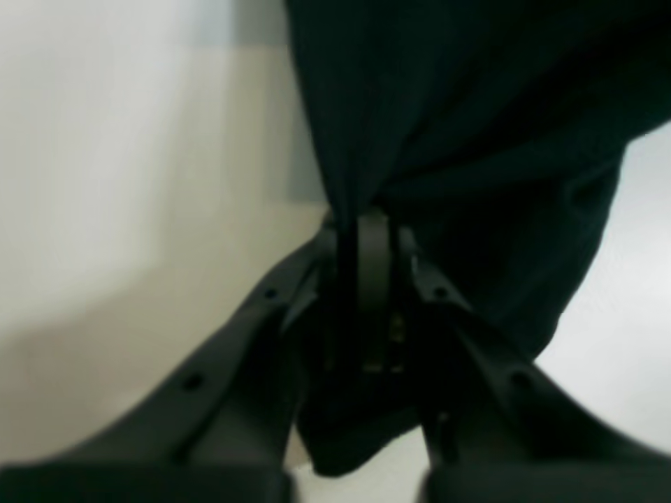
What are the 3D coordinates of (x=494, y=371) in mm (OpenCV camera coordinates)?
(27, 21, 63)

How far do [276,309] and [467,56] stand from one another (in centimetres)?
9.9

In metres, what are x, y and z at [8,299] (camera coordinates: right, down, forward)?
(-0.112, 0.017, 0.137)

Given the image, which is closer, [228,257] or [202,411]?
[202,411]

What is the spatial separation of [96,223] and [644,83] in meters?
0.188

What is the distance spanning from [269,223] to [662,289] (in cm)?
14.4

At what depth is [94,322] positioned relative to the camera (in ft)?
0.443

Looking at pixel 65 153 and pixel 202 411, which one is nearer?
pixel 202 411

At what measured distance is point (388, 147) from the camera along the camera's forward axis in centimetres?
11.4

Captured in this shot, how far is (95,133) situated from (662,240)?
20.9 centimetres

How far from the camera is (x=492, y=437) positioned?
0.059 meters

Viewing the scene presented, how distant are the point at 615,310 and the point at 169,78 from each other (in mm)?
181

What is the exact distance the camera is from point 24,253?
13.8 centimetres

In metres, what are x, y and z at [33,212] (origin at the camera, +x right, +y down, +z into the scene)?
(-0.105, -0.013, 0.139)

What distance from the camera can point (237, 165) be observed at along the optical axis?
0.449 feet

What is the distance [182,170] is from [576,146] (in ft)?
0.430

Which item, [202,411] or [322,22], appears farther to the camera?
[322,22]

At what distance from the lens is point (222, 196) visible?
0.137 m

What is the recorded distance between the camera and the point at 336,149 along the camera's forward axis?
4.47 inches

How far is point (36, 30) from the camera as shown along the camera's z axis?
14.4 centimetres

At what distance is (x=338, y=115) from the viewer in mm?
114
